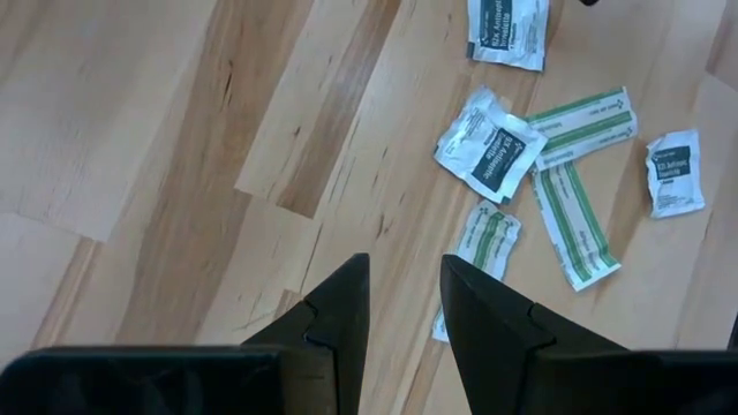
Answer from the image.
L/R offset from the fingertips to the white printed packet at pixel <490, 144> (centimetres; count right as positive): +6.0
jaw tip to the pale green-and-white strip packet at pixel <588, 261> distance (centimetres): 18.5
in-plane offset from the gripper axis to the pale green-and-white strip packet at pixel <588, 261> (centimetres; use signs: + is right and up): (+13.0, -5.7)
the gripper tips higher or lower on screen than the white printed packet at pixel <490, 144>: lower
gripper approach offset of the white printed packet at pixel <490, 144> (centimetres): 12.7
